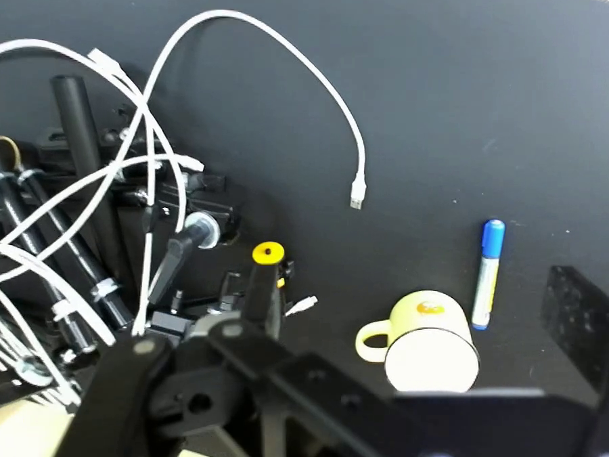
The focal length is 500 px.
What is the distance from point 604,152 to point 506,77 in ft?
0.402

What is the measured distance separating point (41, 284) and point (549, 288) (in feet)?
1.924

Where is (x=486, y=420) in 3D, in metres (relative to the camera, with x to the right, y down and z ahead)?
(0.033, 0.034, 0.088)

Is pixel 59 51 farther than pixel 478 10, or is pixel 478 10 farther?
pixel 59 51

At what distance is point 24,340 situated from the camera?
0.580 meters

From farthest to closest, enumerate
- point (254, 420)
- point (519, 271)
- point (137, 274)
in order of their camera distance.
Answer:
point (137, 274), point (519, 271), point (254, 420)

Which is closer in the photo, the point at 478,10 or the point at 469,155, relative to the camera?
the point at 478,10

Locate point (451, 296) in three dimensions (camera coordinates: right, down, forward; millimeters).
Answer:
(168, 78, 562)

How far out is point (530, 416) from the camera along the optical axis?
8.9 centimetres

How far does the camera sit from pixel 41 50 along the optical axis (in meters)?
0.530

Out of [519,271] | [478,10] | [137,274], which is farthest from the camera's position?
[137,274]

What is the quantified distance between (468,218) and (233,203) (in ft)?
0.809

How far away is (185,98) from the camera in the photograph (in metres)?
0.523

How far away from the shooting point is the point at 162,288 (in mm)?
463

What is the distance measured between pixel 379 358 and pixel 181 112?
353 mm

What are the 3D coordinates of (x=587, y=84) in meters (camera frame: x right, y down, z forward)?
(0.262, -0.133, 0.452)

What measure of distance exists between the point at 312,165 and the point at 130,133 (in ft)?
0.603

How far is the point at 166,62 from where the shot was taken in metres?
0.512

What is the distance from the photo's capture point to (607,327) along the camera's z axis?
0.405 feet

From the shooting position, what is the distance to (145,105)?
491 millimetres

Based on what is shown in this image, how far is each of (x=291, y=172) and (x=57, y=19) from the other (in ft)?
0.924

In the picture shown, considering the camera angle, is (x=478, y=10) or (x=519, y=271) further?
(x=519, y=271)

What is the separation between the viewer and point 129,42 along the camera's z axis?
51.0 cm
